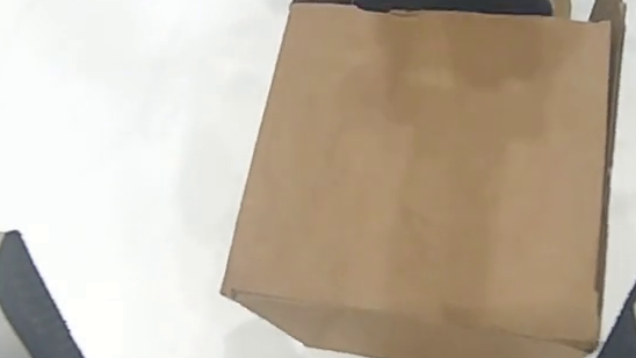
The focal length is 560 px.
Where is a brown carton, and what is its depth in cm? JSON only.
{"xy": [426, 193], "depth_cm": 12.6}
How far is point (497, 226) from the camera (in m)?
0.122
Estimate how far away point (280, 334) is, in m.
0.201
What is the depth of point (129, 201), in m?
0.229
